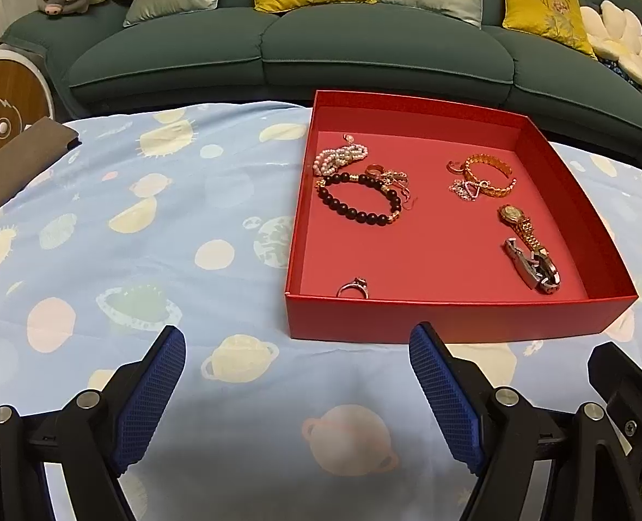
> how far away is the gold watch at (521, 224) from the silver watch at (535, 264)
Estimated: 43 mm.
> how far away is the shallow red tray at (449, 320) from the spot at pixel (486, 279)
Estimated: 76 mm.
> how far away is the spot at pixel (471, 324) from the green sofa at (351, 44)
Estimated: 806 mm.
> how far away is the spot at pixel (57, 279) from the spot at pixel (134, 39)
Estimated: 982 mm.
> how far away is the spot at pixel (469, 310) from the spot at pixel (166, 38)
Estimated: 1053 mm.
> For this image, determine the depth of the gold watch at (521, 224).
Maybe 249 mm.
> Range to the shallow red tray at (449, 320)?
Somewhere near 173 mm.
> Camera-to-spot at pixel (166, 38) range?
Estimated at 765 mm.
